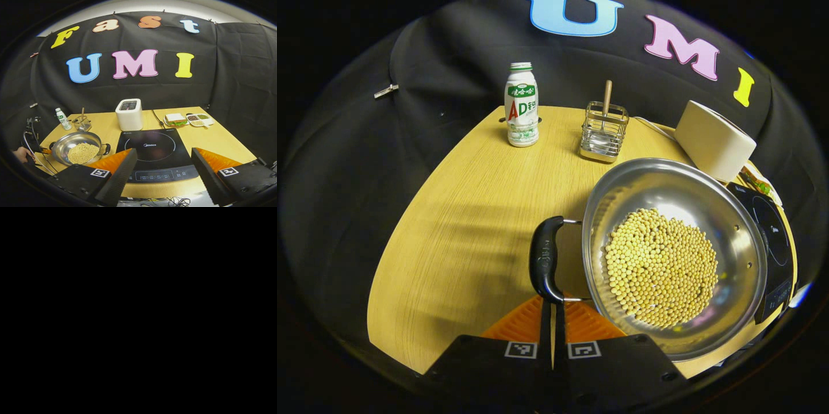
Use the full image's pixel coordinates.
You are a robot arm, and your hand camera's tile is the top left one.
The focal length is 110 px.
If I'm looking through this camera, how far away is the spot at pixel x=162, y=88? It's about 87.1 centimetres away.
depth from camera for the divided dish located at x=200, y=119 About 56.5 centimetres from the camera.
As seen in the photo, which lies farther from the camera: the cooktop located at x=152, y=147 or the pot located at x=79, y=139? I'd go with the pot.
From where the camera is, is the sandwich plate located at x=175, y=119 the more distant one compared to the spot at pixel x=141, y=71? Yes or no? no
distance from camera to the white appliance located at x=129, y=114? The camera is 50.2 centimetres from the white appliance located at x=129, y=114.
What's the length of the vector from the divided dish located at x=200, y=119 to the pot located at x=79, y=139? About 72.5 centimetres apart.
